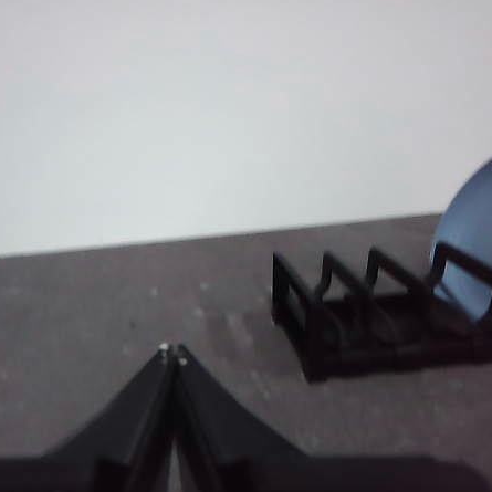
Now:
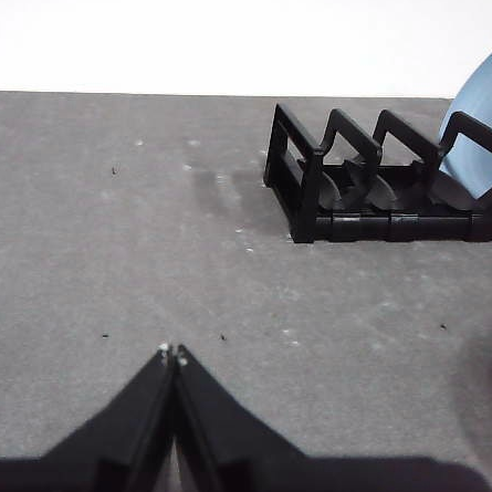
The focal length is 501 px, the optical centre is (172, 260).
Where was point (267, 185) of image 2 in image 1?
[275, 322]
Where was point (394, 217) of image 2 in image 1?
[398, 349]
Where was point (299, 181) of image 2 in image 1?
[302, 325]
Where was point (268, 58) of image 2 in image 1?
[263, 198]
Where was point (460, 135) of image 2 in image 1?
[448, 262]
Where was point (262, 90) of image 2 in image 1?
[262, 225]
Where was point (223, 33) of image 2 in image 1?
[220, 183]
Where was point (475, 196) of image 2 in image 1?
[474, 319]
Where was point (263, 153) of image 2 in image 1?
[269, 289]
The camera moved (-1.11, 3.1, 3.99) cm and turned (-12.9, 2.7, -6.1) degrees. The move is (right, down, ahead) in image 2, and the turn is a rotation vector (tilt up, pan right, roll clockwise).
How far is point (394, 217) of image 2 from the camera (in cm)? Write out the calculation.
Same point in image 1: (398, 349)
Lens distortion: small
Corrected for the turn = (398, 349) rotated by (12.9, -2.7, 6.1) degrees = (362, 256)
Shift in y = 256 - 217 = 39 px
Pixels from centre = 256 - 260 = -4 px
Depth = (focal length · move down - pixels from centre · move ahead) / shift = (501 · 3.1 - (-4) · 3.99) / 39 = (1553.1 - (-15.96)) / 39 = 1569.06 / 39 = 40.2 cm
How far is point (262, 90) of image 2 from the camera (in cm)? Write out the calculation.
Same point in image 1: (262, 225)
Lens distortion: small
Corrected for the turn = (262, 225) rotated by (12.9, -2.7, 6.1) degrees = (250, 118)
Shift in y = 118 - 90 = 28 px
Pixels from centre = 118 - 260 = -142 px
Depth = (focal length · move down - pixels from centre · move ahead) / shift = (501 · 3.1 - (-142) · 3.99) / 28 = (1553.1 - (-566.58)) / 28 = 2119.68 / 28 = 75.7 cm
